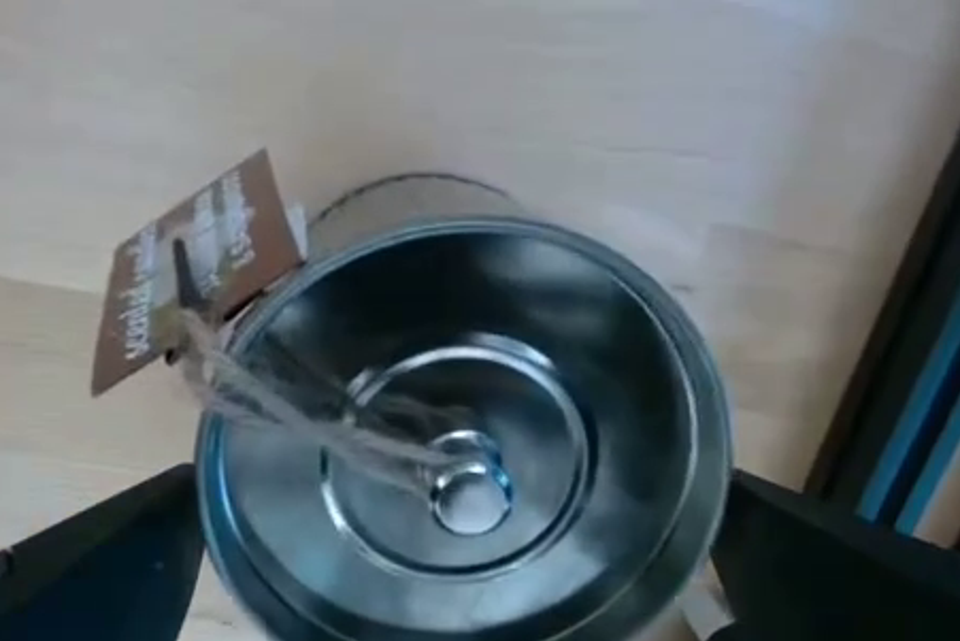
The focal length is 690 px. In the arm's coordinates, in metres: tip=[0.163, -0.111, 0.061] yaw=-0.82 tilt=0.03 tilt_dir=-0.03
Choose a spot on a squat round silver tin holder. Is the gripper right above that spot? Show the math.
Squat round silver tin holder: at (465, 518)
Spot straight below the gripper: (466, 496)
Gap right in the image ≈ -0.002 m
Gap up in the image ≈ 0.004 m
Image right, in the arm's axes = (cos(yaw), sin(yaw)) = (cos(-0.82), sin(-0.82)) = (0.682, -0.731)
Image up, in the arm's axes = (-sin(yaw), cos(yaw)) = (0.731, 0.682)
Move = gap right × image right + gap up × image up = -0.002 × (0.682, -0.731) + 0.004 × (0.731, 0.682) = (0.002, 0.004) m
Target = tip + move = (0.163, -0.111) + (0.002, 0.004) = (0.165, -0.107) m
Length of the move = √(0.002² + 0.004²) = 0.004 m
Lined up (within 0.02 m)? 0.004 < 0.02, so yes
